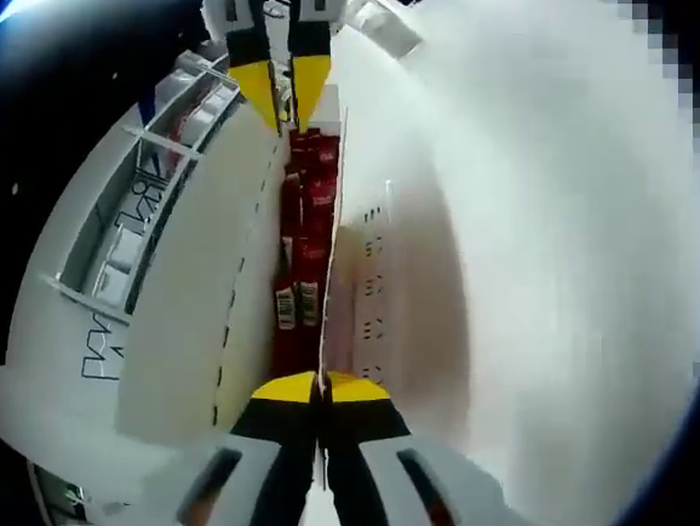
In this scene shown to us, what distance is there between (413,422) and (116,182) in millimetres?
2506

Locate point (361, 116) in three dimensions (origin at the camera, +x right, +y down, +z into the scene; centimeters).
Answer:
(2.5, -25.5, 39.5)

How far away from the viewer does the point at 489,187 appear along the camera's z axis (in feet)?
0.564

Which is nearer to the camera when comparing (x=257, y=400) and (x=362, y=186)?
(x=257, y=400)

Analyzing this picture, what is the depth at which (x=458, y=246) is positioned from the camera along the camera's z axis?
0.182 meters

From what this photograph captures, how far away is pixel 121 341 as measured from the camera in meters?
1.418

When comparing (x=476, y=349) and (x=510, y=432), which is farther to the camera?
(x=476, y=349)

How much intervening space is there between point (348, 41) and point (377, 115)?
82.3cm

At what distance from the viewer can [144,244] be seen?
4.418ft

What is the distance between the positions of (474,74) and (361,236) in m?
0.242

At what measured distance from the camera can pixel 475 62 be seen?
209mm

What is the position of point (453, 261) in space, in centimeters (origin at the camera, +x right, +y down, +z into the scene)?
(7.9, -0.1, 18.2)

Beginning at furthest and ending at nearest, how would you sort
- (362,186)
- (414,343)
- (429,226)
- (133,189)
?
(133,189), (362,186), (429,226), (414,343)

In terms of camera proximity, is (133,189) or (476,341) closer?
(476,341)

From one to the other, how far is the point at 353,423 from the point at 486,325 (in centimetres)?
11.6

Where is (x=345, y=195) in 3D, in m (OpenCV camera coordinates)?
(-0.005, -0.092, 0.341)

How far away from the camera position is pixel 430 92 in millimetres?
263

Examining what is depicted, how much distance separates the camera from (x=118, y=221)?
164.1cm

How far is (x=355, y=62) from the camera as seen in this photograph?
56.9 cm

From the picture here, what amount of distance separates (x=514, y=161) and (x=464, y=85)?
5.39 inches

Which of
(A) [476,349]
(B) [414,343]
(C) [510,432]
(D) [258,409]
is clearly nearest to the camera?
(D) [258,409]

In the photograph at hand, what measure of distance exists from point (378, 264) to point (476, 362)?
0.442 ft

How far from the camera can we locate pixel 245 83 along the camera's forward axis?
0.103 metres
